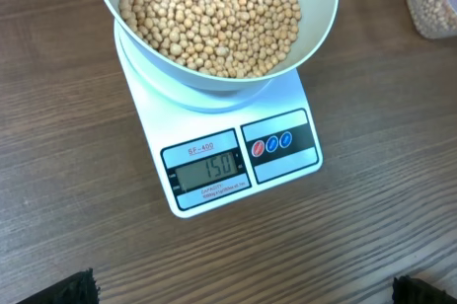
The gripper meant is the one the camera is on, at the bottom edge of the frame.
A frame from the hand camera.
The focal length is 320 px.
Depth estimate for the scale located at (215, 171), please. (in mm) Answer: 282mm
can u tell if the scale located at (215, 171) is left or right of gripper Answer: Left
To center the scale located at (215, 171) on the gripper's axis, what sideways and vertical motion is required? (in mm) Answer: 33mm left / 46mm down
